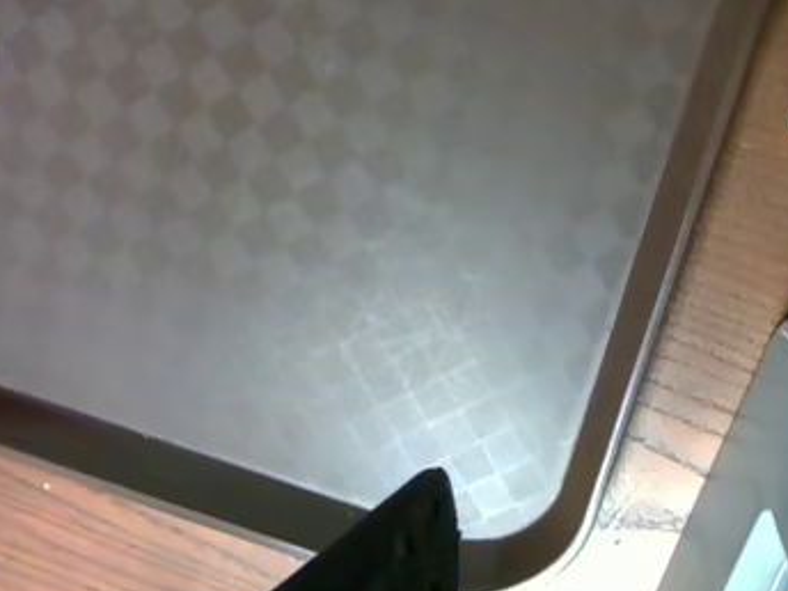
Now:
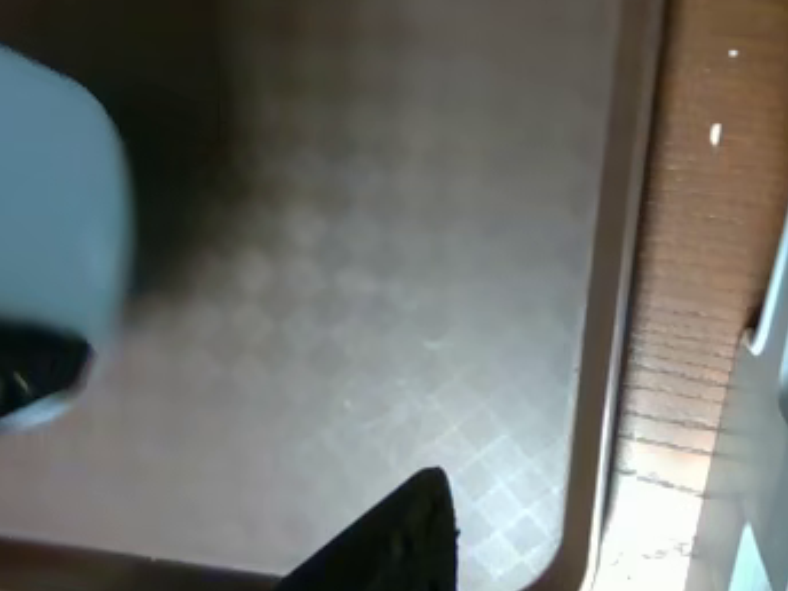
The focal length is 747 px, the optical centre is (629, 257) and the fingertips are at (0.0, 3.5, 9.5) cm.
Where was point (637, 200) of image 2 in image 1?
[709, 170]
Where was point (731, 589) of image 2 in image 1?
[736, 571]
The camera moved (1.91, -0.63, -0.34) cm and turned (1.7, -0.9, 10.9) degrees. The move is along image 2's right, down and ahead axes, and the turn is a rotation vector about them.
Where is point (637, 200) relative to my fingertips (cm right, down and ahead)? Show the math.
In image 1: (709, 170)
Lens distortion: small
Corrected for the turn = (709, 170) rotated by (-1.7, 0.9, -10.9) degrees = (705, 178)
Disparity in x = 705 − 637 = 68 px
Pixels from centre = 705 − 629 = 76 px
Depth = (focal length × move right − pixels from centre × move ahead) ÷ disparity = (747 × 1.91 − 76 × (-0.34)) ÷ 68 = (1426.77 − (-25.84)) ÷ 68 = 1452.61 ÷ 68 = 21.4 cm
Right of the camera = (x − centre x) × depth ÷ focal length = (637 − 629) × 21.4 ÷ 747 = 0.2 cm
Down from the camera = (y − centre y) × depth ÷ focal length = (200 − 257) × 21.4 ÷ 747 = -1.6 cm
Offset = (right, down, depth) − fingertips = (0.2, -1.6, 21.4) − (0.0, 3.5, 9.5) = (0.2, -5.1, 11.9) cm
Between the fingers? no
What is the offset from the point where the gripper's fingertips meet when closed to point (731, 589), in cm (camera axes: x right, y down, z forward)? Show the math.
In image 1: (736, 571)
Lens distortion: small
Corrected for the turn = (736, 571) rotated by (-1.7, 0.9, -10.9) degrees = (810, 571)
Disparity in x = 810 − 731 = 79 px
Pixels from centre = 810 − 629 = 181 px
Depth = (focal length × move right − pixels from centre × move ahead) ÷ disparity = (747 × 1.91 − 181 × (-0.34)) ÷ 79 = (1426.77 − (-61.54)) ÷ 79 = 1488.31 ÷ 79 = 18.8 cm
Right of the camera = (x − centre x) × depth ÷ focal length = (731 − 629) × 18.8 ÷ 747 = 2.6 cm
Down from the camera = (y − centre y) × depth ÷ focal length = (589 − 257) × 18.8 ÷ 747 = 8.4 cm
Offset = (right, down, depth) − fingertips = (2.6, 8.4, 18.8) − (0.0, 3.5, 9.5) = (2.6, 4.9, 9.3) cm
Between the fingers? no
